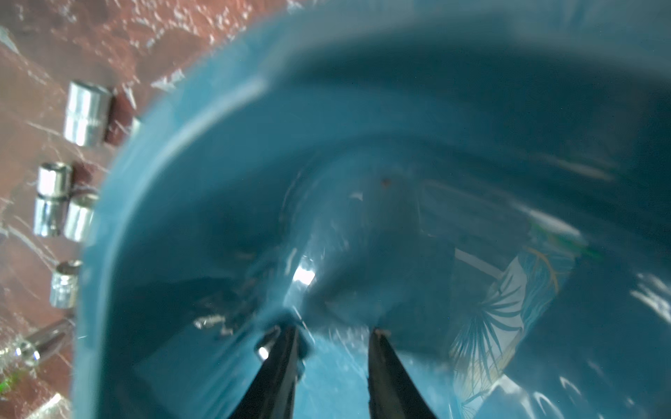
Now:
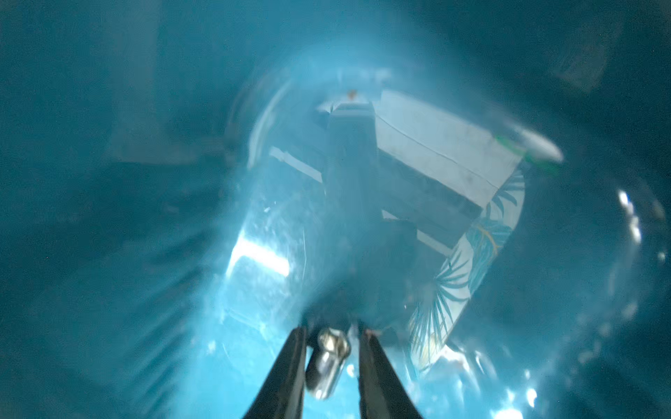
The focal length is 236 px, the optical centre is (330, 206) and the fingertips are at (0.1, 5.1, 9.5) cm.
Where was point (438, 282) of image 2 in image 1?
[483, 308]
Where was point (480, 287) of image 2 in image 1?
[532, 321]
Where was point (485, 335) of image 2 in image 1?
[548, 373]
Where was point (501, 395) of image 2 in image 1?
out of view
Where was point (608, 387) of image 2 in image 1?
out of view
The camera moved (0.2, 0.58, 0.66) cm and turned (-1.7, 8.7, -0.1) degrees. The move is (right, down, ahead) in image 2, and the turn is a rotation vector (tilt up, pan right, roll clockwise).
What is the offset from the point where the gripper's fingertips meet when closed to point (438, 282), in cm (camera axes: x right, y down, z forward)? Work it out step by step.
Match in image 1: (483, 308)
Lens distortion: small, but non-square pixels can throw off triangulation
Depth by eye ≈ 8.8 cm
Right of the camera = (x − centre x) × depth ÷ focal length = (438 − 330) × 8.8 ÷ 236 = 4.0 cm
Down from the camera = (y − centre y) × depth ÷ focal length = (282 − 206) × 8.8 ÷ 236 = 2.8 cm
Offset = (right, down, depth) − fingertips = (4.0, 2.8, 8.8) − (0.1, 5.1, 9.5) = (3.9, -2.3, -0.7) cm
Would the fingertips close on that exact spot? no
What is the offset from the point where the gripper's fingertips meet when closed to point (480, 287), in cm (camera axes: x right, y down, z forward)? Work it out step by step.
Match in image 1: (532, 321)
Lens distortion: small, but non-square pixels can throw off triangulation
Depth by eye ≈ 8.7 cm
Right of the camera ≈ 5.5 cm
Down from the camera ≈ 2.8 cm
Offset = (right, down, depth) − fingertips = (5.5, 2.8, 8.7) − (0.1, 5.1, 9.5) = (5.4, -2.3, -0.8) cm
Would the fingertips close on that exact spot? no
